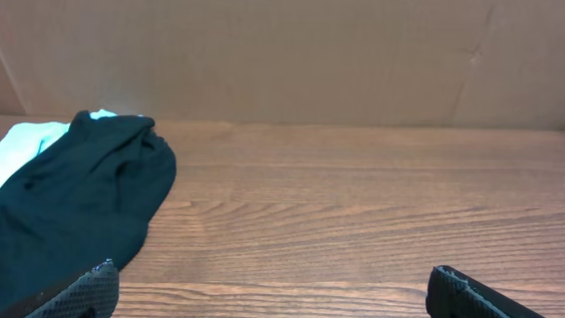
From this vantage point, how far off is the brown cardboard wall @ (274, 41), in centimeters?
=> Around 54.0 centimeters.
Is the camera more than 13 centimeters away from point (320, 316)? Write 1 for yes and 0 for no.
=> 1
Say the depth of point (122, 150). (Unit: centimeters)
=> About 44.4 centimeters from the camera.
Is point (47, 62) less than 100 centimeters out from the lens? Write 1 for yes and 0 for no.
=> 1
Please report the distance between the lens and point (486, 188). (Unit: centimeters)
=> 46.2 centimeters or so.
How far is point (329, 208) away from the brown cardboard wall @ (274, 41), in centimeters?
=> ~29.8 centimeters
